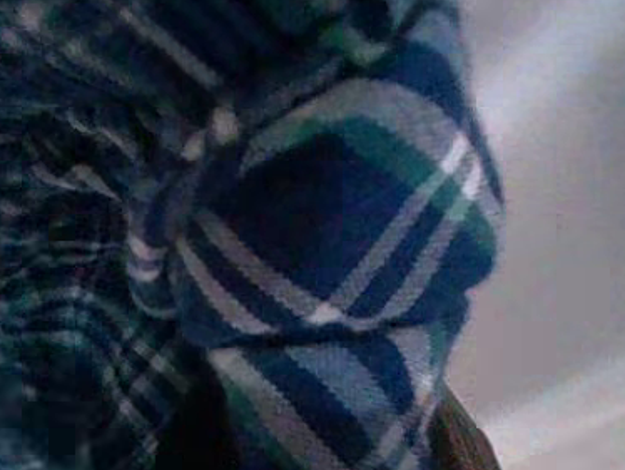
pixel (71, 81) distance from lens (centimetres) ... 8
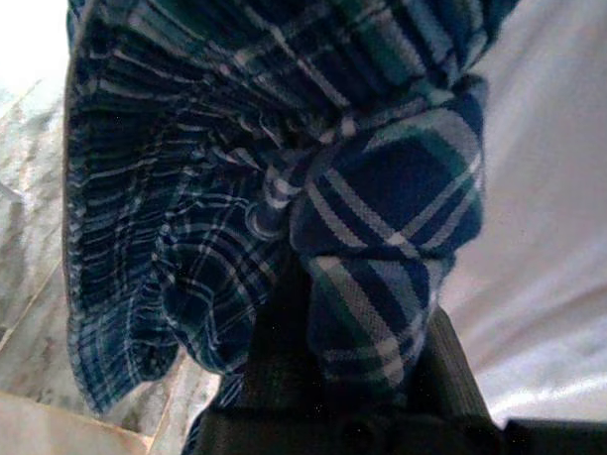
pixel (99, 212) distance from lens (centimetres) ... 11
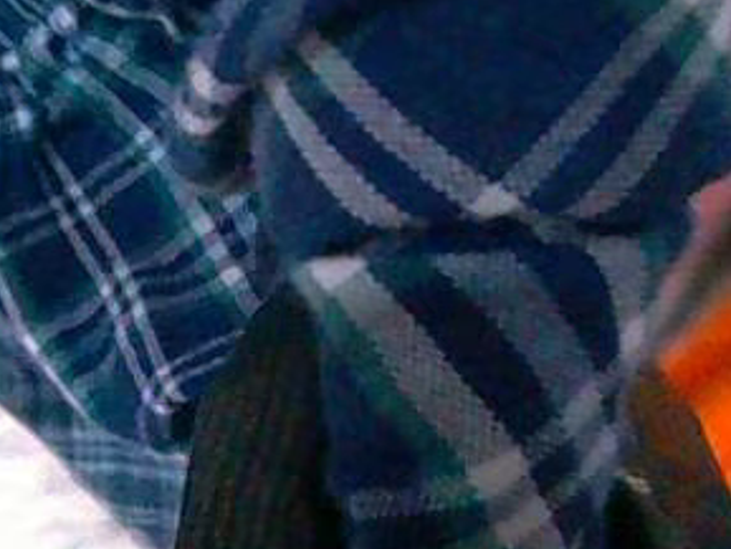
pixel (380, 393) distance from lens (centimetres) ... 6
